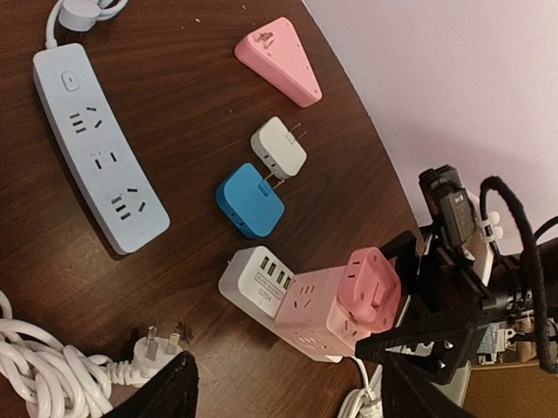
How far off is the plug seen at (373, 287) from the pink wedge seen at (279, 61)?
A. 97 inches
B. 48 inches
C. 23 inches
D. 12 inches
D
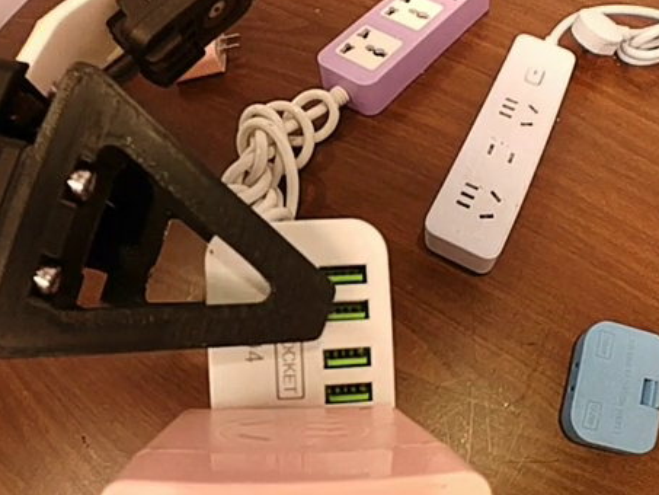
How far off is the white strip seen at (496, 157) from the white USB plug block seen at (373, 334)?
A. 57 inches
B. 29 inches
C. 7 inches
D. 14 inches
C
